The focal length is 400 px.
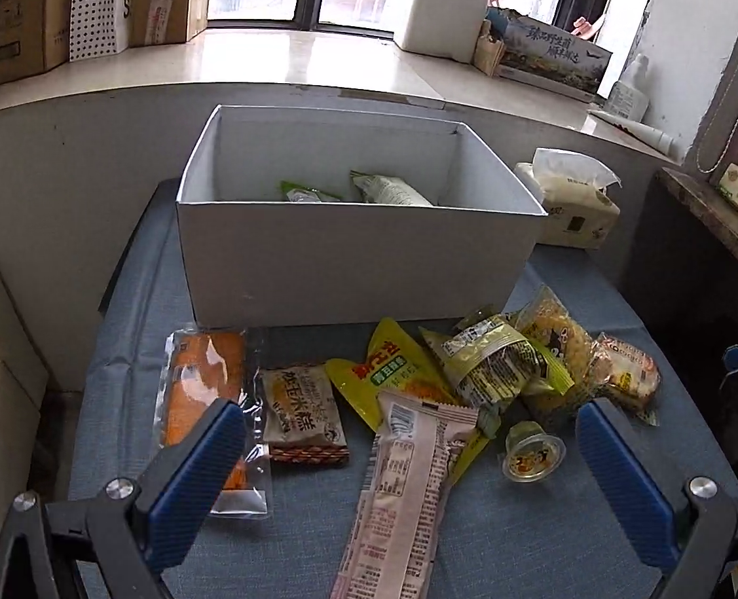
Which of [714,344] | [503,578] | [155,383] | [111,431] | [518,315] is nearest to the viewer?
[503,578]

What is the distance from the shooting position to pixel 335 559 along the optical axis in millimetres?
208

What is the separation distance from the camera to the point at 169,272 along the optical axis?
35.9 cm

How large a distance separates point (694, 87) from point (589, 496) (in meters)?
0.81

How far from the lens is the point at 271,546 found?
208 millimetres

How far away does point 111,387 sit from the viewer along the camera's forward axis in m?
0.26

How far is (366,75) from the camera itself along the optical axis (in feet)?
1.70

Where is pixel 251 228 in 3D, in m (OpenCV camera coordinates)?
(-0.080, -0.047, 0.261)

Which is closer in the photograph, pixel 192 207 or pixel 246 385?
pixel 192 207

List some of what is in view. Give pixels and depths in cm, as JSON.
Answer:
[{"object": "tissue pack", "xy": [572, 199], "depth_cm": 45.2}, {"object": "white open box", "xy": [356, 251], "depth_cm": 29.3}, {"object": "orange pack", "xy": [202, 389], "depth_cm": 26.2}, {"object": "windowsill", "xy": [264, 61], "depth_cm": 51.1}, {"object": "long pink bar", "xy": [399, 513], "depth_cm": 20.8}, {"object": "yellow pouch", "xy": [389, 369], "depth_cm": 29.2}]

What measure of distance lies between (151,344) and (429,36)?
2.610 feet

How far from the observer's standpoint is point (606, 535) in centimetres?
22.6

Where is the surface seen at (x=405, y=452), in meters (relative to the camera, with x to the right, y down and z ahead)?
(0.021, 0.095, 0.235)

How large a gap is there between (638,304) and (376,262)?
3.101ft

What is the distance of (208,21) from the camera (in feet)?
2.49

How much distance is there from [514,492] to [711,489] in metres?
0.23

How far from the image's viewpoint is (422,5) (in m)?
0.67

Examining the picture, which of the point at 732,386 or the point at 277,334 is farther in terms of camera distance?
the point at 277,334
